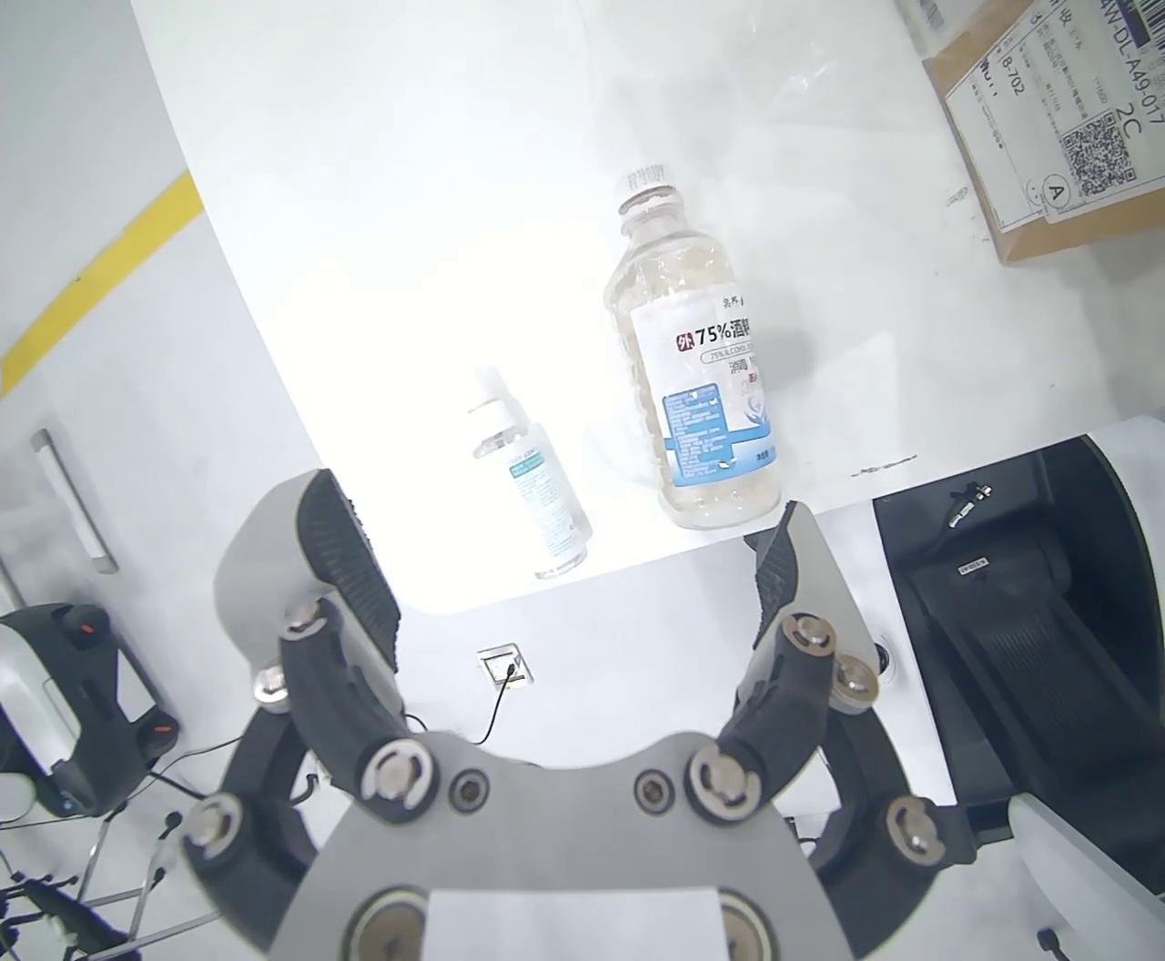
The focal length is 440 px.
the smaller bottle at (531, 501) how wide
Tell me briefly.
Something like 0.038 m.
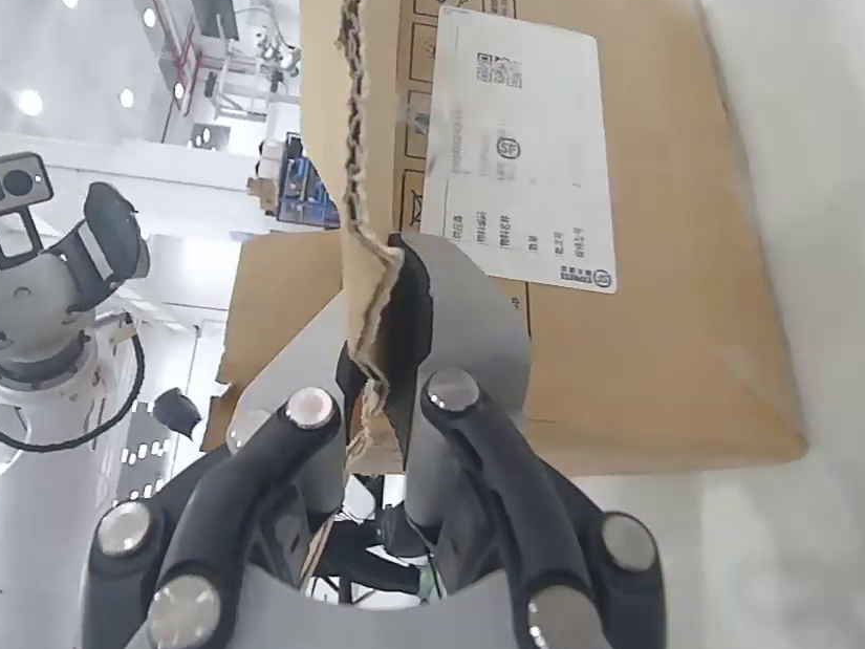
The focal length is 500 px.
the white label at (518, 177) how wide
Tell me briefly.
Something like 0.072 m.
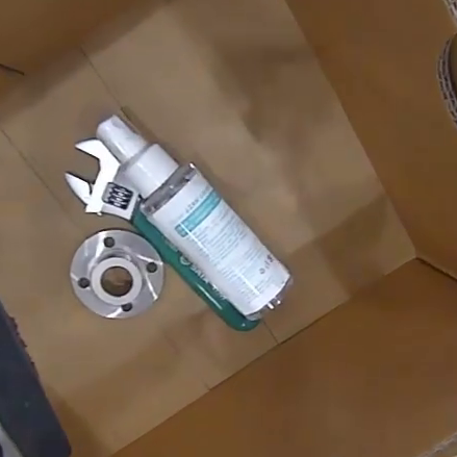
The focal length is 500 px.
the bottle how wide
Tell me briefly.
Something like 0.036 m.
